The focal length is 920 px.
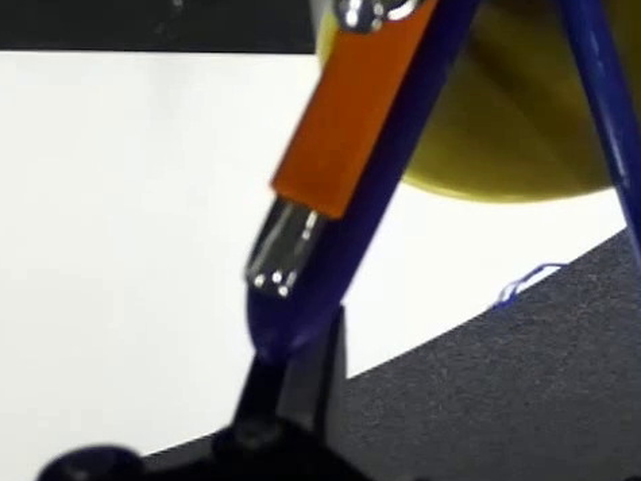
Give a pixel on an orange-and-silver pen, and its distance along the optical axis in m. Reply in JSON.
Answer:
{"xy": [344, 116], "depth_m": 0.127}

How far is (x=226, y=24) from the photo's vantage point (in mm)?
253

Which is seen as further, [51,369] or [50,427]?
[50,427]

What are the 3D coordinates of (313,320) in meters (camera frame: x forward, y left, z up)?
(0.132, 0.001, -0.011)

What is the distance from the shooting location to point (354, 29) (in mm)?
115

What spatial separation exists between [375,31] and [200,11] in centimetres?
13.3

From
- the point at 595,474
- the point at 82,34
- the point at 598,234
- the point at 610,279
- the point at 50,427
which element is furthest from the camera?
the point at 595,474

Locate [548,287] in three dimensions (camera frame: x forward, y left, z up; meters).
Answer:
(1.934, -0.489, -0.099)

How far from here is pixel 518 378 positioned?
2.306m

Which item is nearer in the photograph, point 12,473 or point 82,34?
point 82,34

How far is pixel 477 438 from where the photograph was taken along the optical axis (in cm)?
260.9

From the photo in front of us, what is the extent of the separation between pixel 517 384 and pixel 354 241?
2290 mm

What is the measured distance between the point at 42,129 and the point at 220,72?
57mm

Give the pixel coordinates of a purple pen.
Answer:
(373, 214)

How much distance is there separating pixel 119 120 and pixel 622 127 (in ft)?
0.586

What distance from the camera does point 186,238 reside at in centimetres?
33.7

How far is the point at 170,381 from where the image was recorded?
432 millimetres

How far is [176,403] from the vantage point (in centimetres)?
45.2

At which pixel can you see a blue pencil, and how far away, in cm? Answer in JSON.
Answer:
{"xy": [630, 157], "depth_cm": 13.8}

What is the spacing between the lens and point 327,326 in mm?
136
